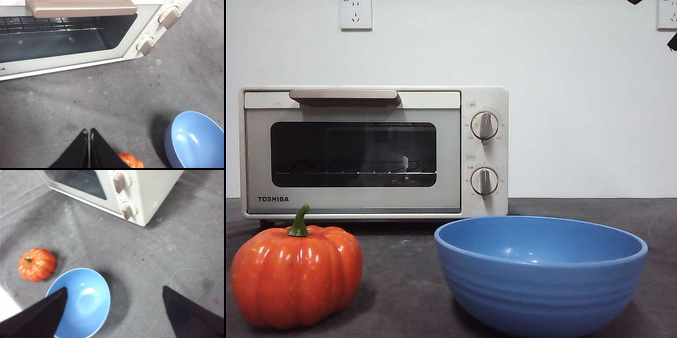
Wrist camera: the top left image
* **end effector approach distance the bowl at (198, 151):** 23.7 cm.
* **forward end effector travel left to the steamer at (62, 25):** 34.3 cm.
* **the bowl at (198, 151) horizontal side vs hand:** Right.
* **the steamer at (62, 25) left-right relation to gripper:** Left.
